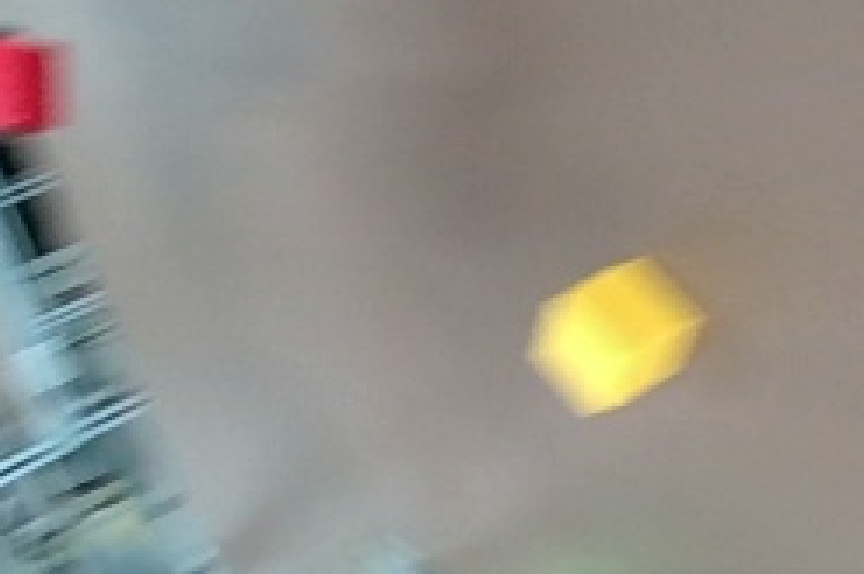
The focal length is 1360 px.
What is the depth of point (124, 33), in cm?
118.3
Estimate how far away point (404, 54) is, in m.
0.82
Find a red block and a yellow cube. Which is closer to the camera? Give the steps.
Red block: at (1, 85), depth: about 49.8 cm
Yellow cube: at (617, 337), depth: about 68.2 cm
Compare the depths: 49.8 < 68.2
Closer: red block
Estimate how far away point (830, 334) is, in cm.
61.8
